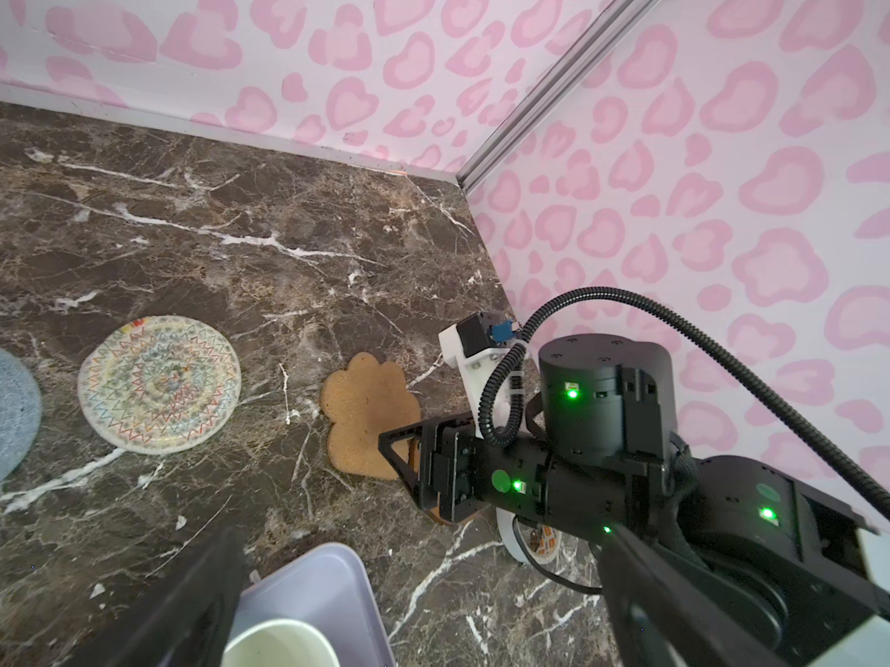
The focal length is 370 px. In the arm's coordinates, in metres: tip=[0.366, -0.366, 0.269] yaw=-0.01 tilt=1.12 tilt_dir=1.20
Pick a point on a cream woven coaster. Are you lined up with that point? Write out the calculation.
Cream woven coaster: at (158, 384)
Where the gripper would land if lowered vertically: (205, 567)
Error right in the image ≈ -0.064 m
Error up in the image ≈ 0.115 m
Image right, in the arm's axes = (cos(yaw), sin(yaw)) = (cos(-0.01), sin(-0.01)) = (1.000, -0.010)
Image up, in the arm's axes = (-sin(yaw), cos(yaw)) = (0.010, 1.000)
Move = error right · image right + error up · image up = -0.064 · (1.000, -0.010) + 0.115 · (0.010, 1.000) = (-0.063, 0.116) m
Goal = tip + move = (0.366, -0.366) + (-0.063, 0.116) = (0.303, -0.250) m
Length of the move = √((-0.063)² + 0.116²) = 0.132 m
Lined up (within 0.02 m)? 0.132 ≥ 0.02, so no
